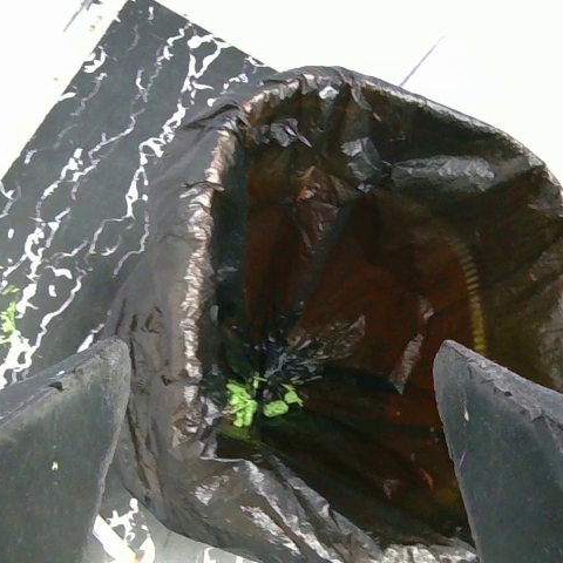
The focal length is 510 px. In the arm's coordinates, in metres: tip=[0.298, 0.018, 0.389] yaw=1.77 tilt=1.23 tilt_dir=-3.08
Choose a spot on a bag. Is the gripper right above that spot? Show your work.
Bag: at (365, 231)
Where the gripper would land: (214, 383)
Error right in the picture ≈ 0.142 m
Error up in the picture ≈ 0.142 m
Picture right, in the arm's axes = (cos(yaw), sin(yaw)) = (cos(1.77), sin(1.77)) = (-0.198, 0.980)
Picture up, in the arm's axes = (-sin(yaw), cos(yaw)) = (-0.980, -0.198)
Move = error right × picture right + error up × picture up = 0.142 × (-0.198, 0.980) + 0.142 × (-0.980, -0.198) = (-0.167, 0.111) m
Goal = tip + move = (0.298, 0.018) + (-0.167, 0.111) = (0.131, 0.129) m
Distance to move = √((-0.167)² + 0.111²) = 0.201 m
Lined up (within 0.02 m)? 0.201 ≥ 0.02, so no
